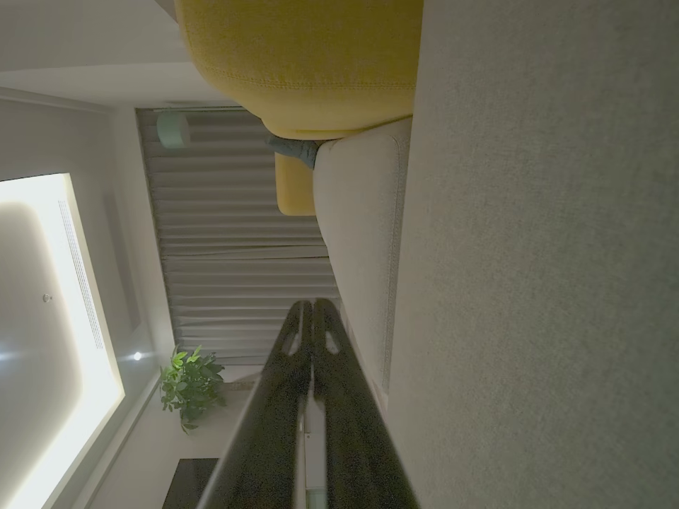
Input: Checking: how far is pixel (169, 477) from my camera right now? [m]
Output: Pixel (169, 477) sits about 2.721 m away.
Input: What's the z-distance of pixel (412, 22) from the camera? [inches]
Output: It's about 19.0 in away.
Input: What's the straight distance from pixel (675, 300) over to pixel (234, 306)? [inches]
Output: Close to 168.7 in.
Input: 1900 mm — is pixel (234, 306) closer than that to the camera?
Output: No.
